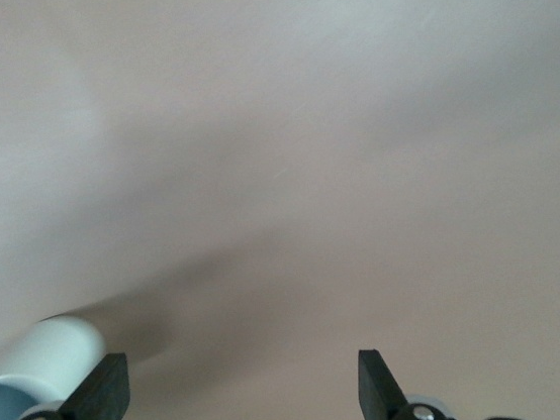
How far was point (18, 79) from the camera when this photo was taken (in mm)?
338

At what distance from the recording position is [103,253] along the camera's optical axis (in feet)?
1.293

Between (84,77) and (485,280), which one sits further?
(485,280)

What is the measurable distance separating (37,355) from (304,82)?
0.340m

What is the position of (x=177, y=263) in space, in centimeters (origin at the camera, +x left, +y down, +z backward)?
(10.6, 5.5, -40.2)

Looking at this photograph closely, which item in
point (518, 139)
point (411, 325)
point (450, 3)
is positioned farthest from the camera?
point (411, 325)

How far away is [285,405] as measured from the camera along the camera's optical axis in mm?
469

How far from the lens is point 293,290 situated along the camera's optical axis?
41.8 cm

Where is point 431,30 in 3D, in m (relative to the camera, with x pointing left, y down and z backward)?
(-0.131, -0.156, -0.342)

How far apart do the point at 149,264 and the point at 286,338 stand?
6.78 inches

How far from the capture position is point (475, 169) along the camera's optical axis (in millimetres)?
384

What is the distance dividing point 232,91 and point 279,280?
19.6 centimetres

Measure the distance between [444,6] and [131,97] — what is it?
11.14 inches

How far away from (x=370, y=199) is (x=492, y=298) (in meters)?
0.186

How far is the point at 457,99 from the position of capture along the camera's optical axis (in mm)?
362

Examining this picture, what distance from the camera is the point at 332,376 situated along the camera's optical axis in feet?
1.502

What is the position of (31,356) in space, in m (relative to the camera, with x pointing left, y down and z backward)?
(0.218, 0.129, -0.334)

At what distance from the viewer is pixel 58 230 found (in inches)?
15.07

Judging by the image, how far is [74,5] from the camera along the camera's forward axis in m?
0.322

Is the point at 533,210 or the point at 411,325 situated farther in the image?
the point at 411,325

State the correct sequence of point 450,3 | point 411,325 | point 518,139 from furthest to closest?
point 411,325, point 518,139, point 450,3

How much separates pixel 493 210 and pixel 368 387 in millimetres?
331

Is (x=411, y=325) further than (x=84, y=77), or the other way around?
(x=411, y=325)
